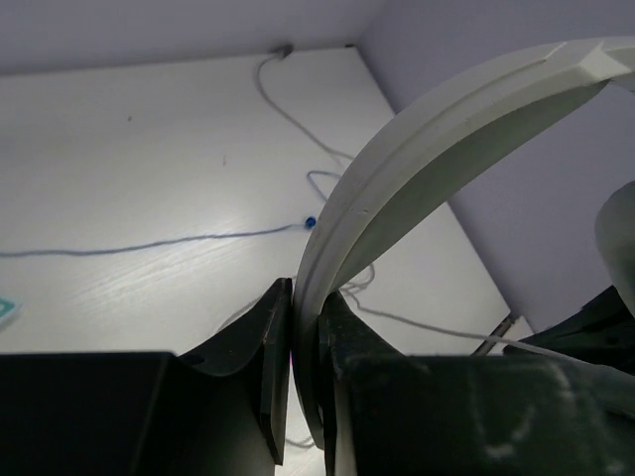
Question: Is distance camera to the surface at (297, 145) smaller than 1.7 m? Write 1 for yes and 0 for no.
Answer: 1

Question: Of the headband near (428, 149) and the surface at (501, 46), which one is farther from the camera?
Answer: the surface at (501, 46)

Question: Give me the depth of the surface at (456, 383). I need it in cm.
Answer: about 3.2 cm

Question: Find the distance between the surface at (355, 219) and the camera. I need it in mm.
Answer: about 99 mm

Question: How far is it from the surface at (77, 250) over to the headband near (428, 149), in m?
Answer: about 0.493 m

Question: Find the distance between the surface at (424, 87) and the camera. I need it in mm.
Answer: about 831 mm

